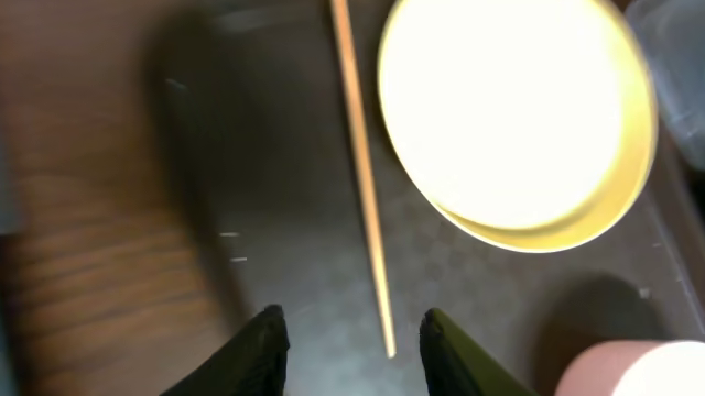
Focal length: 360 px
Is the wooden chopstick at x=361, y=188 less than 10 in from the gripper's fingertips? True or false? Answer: true
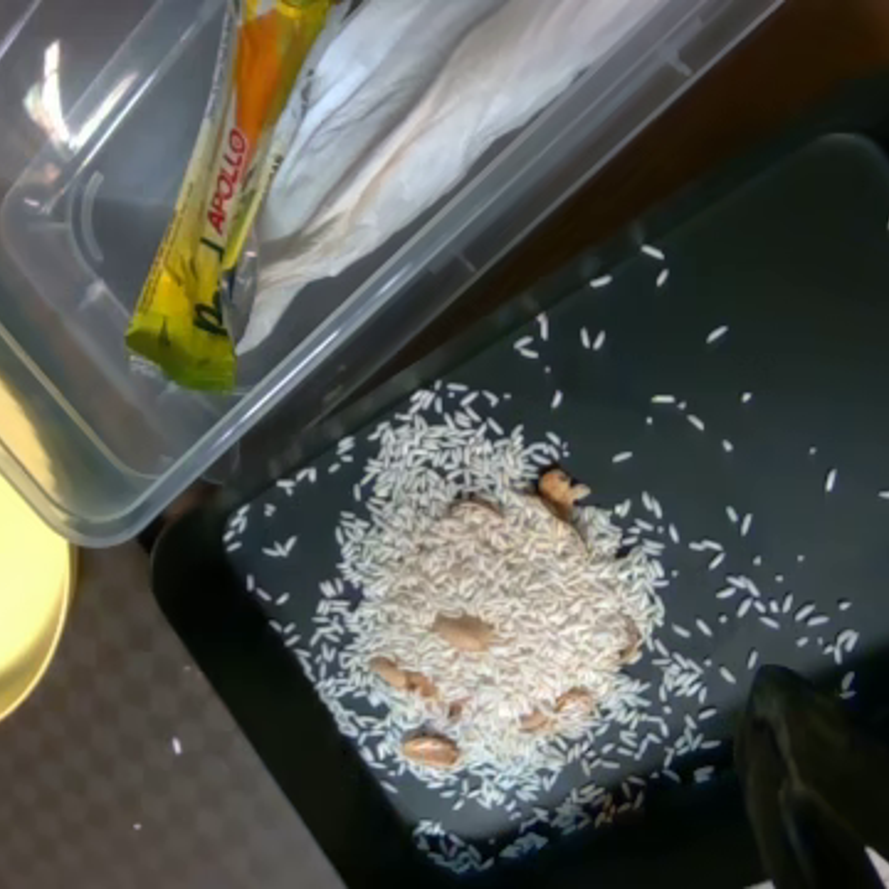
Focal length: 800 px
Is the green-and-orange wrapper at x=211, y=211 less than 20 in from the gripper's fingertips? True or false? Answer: true
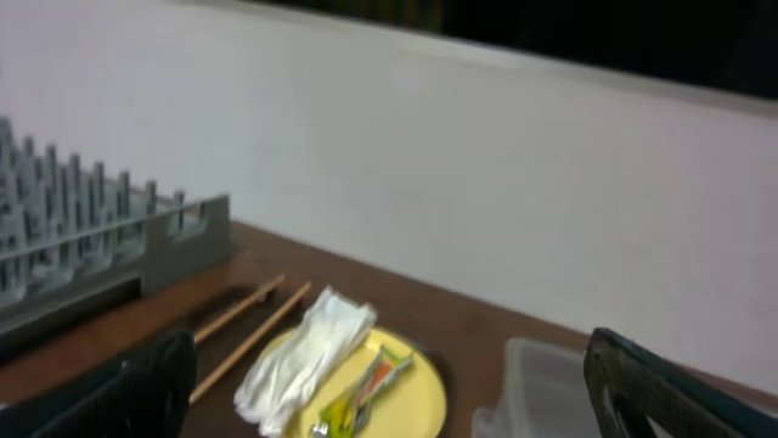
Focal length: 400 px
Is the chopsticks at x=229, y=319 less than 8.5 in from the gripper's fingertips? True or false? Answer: false
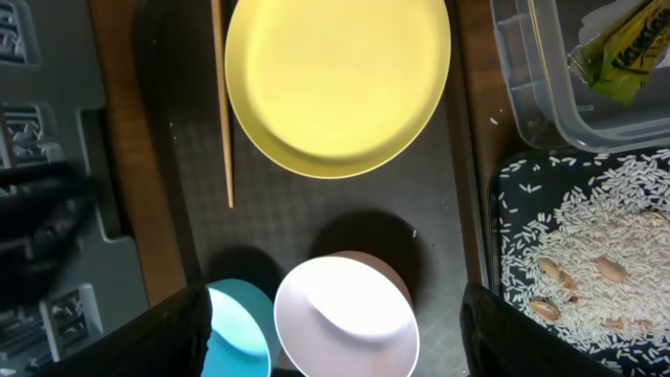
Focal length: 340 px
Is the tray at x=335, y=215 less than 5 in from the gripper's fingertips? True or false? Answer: false
